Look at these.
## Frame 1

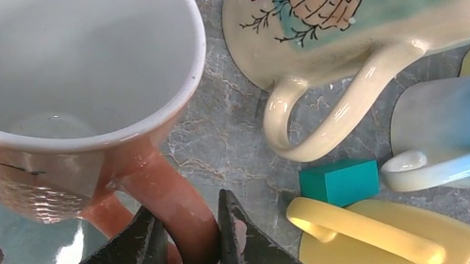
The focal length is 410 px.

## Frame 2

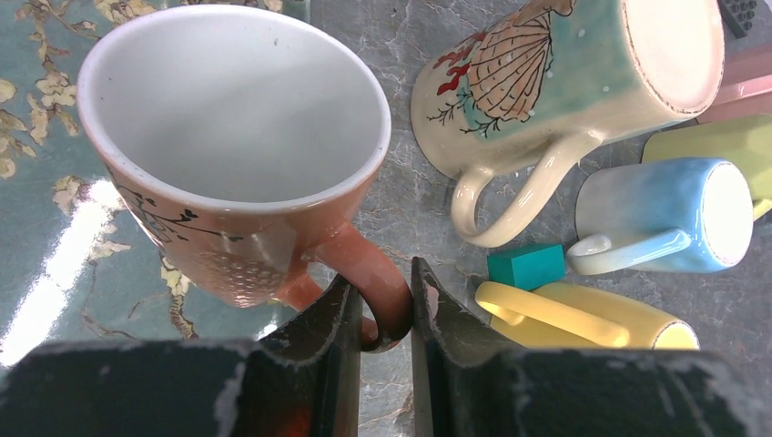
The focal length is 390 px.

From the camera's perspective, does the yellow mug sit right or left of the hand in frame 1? Right
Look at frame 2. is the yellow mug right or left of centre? Right
